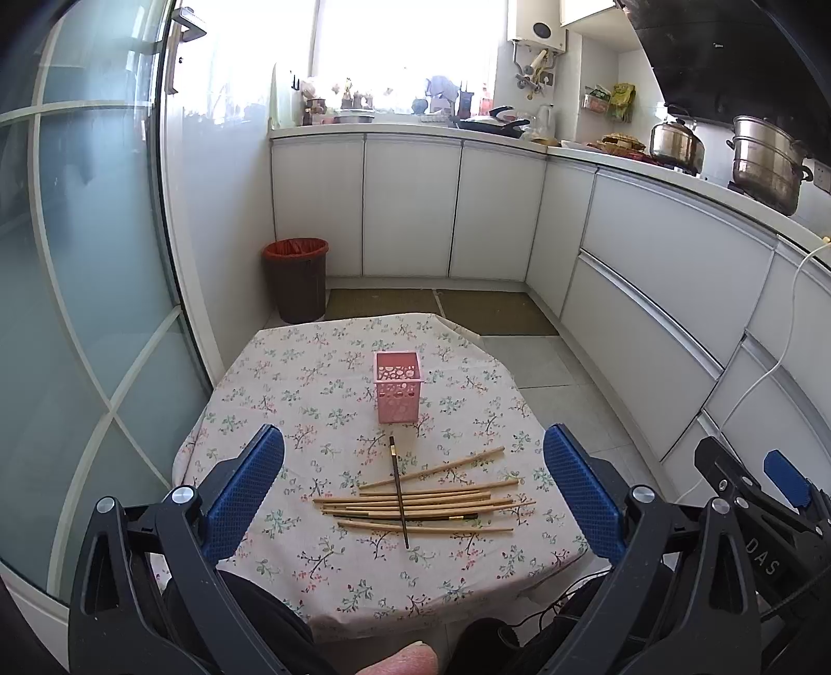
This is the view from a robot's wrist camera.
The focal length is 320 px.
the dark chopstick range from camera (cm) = 41.8
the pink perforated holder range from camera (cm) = 50.1
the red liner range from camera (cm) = 127.6
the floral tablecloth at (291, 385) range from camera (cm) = 59.9
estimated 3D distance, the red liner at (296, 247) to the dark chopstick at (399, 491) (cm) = 116.2
